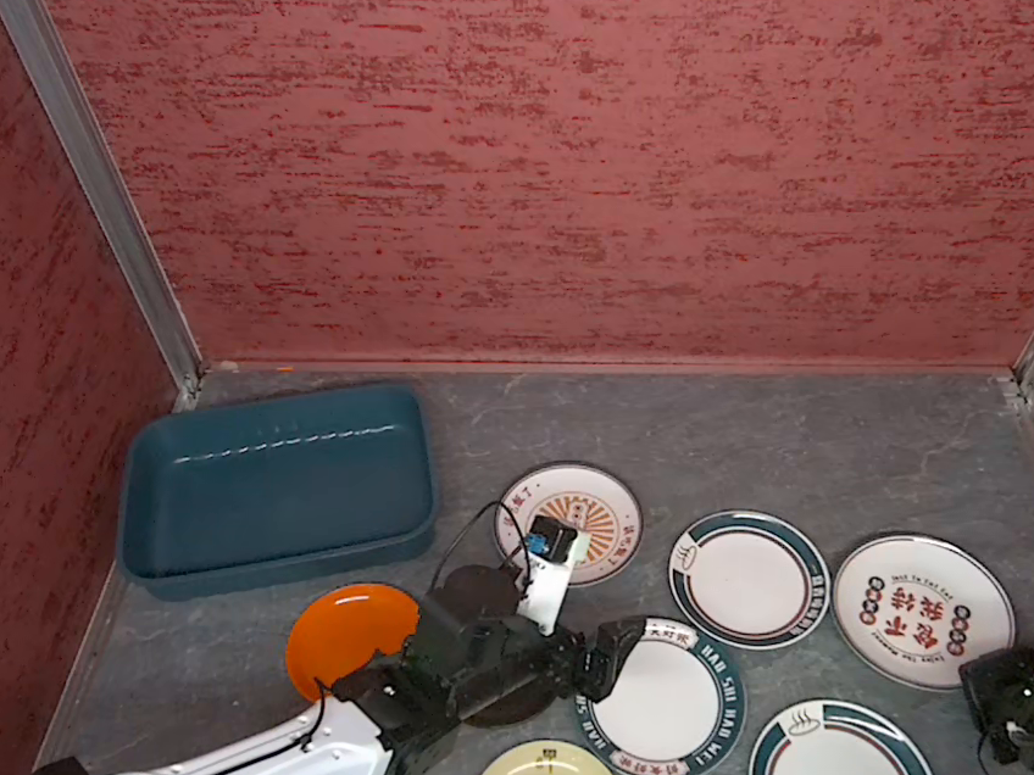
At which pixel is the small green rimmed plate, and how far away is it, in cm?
(744, 579), 102.8 cm
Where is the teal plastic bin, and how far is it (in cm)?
(226, 498), 108.5 cm
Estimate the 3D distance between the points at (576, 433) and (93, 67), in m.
0.69
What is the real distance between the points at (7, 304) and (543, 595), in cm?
63.0
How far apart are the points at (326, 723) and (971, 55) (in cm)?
90.8
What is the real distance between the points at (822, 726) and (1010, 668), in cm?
19.0
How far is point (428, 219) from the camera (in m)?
1.09
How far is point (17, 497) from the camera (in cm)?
90.0
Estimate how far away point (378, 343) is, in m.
1.25
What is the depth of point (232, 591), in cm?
98.7
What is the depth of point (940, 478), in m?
1.14
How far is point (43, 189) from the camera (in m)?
0.95
